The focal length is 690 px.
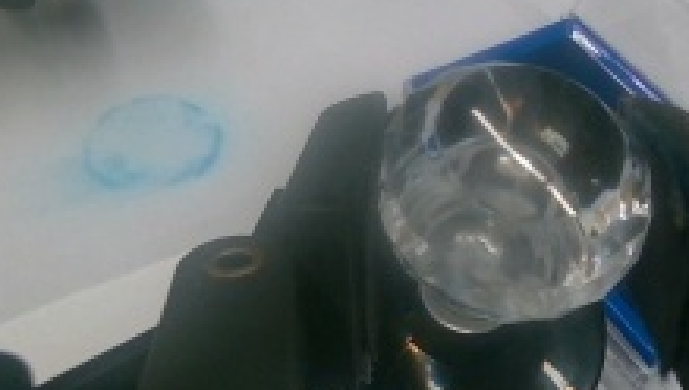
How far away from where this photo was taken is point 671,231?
79 millimetres

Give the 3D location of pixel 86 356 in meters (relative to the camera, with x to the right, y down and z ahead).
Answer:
(-0.073, 0.046, 0.216)

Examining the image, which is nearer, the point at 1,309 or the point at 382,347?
the point at 382,347

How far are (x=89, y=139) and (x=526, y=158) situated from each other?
21.7 centimetres

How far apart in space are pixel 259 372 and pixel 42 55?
270 millimetres

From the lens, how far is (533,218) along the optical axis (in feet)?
0.263

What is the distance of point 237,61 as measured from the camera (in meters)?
0.290

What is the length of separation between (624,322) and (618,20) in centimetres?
14.7

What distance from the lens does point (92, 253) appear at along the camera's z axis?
0.237 meters

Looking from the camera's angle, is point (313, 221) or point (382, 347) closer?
point (313, 221)

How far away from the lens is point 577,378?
0.099 m

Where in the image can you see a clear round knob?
(511, 183)

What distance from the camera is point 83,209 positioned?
9.77 inches

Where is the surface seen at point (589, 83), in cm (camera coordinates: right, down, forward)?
(9.8, -4.4, 25.9)

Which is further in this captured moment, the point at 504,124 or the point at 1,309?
the point at 1,309

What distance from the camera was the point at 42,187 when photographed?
0.254 meters

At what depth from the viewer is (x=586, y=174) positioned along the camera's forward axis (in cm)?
8.1
